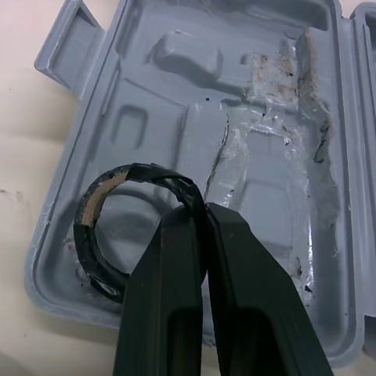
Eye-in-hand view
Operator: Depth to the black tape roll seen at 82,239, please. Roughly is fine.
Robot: 9 centimeters.
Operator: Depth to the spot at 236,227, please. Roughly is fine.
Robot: 8 centimeters.
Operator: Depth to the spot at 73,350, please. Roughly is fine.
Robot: 10 centimeters.
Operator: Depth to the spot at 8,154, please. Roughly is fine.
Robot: 13 centimeters.
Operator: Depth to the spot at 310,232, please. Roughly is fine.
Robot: 13 centimeters.
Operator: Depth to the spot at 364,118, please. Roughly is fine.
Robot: 15 centimeters.
